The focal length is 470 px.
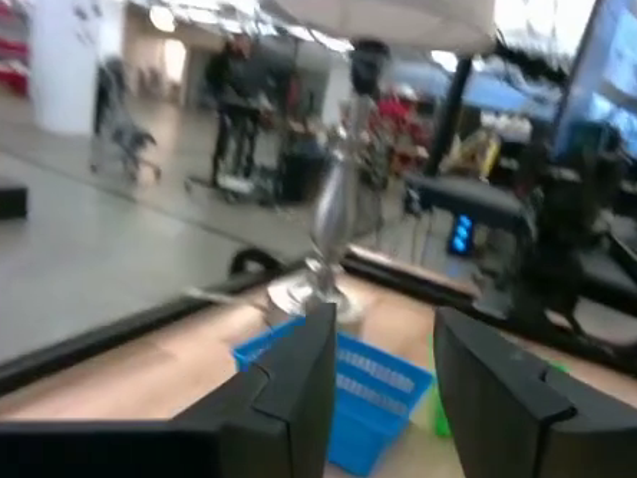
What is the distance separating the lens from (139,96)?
4796 mm

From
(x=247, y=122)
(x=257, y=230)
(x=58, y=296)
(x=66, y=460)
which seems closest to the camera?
(x=66, y=460)

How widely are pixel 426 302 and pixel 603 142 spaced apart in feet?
0.918

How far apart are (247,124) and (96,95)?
1.664 m

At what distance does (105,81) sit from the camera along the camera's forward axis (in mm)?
4675

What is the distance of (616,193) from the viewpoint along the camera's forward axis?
520mm

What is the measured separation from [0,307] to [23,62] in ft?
11.945

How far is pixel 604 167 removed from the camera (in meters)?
0.514

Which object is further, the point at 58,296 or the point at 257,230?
the point at 257,230

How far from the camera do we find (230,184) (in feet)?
14.035

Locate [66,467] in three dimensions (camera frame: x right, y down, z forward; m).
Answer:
(-0.020, 0.018, 0.037)

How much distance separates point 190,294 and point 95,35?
4.898 meters

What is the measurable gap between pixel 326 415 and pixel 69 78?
5.323m

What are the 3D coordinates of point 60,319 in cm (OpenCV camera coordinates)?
(-101.4, 31.8, 187.6)

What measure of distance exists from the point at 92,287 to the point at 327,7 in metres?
2.025

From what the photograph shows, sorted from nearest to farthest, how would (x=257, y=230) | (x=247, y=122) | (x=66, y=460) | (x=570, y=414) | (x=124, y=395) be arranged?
1. (x=66, y=460)
2. (x=570, y=414)
3. (x=124, y=395)
4. (x=257, y=230)
5. (x=247, y=122)

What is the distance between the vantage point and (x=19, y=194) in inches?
114.93

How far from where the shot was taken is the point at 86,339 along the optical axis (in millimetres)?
421

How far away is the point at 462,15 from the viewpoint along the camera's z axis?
0.446 metres

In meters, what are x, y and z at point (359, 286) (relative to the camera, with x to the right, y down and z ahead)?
(0.056, 0.064, 0.629)

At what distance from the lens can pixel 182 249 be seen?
2.765m

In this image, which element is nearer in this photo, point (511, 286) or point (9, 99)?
point (511, 286)

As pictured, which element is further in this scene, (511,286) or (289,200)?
(289,200)
